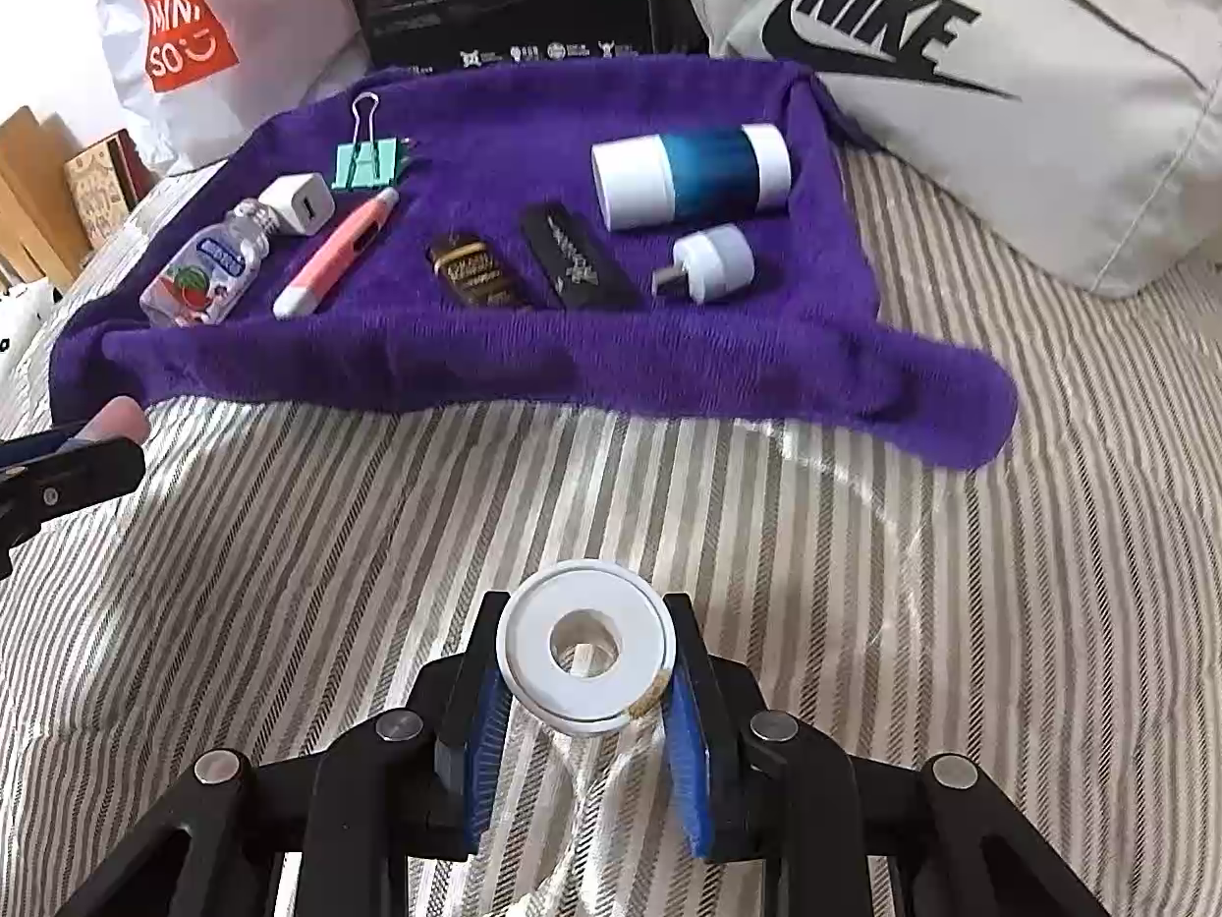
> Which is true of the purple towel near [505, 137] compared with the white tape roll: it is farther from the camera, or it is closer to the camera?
Farther.
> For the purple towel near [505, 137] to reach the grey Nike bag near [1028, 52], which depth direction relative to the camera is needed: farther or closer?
Closer.
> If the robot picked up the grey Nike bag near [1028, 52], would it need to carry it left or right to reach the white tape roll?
Left.
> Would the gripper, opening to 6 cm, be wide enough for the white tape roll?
Yes.
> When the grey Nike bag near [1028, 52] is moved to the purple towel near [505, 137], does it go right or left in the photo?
Left.
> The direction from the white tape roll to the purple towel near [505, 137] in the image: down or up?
Up.
